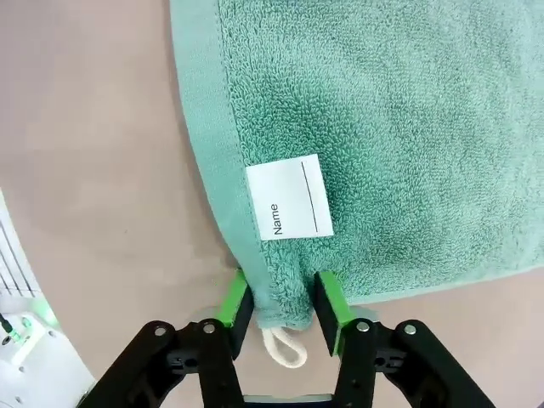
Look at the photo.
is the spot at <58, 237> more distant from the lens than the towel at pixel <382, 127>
Yes
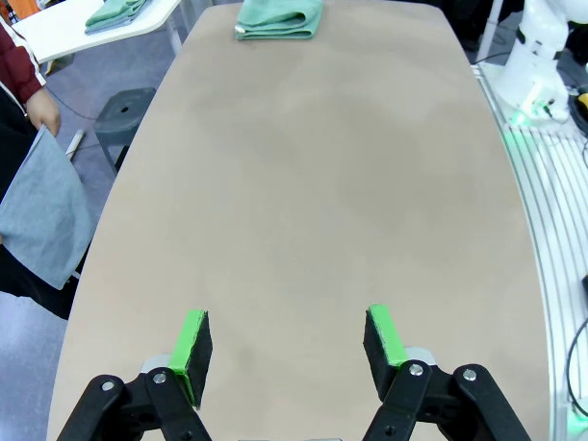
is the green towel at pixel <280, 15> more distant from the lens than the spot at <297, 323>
Yes
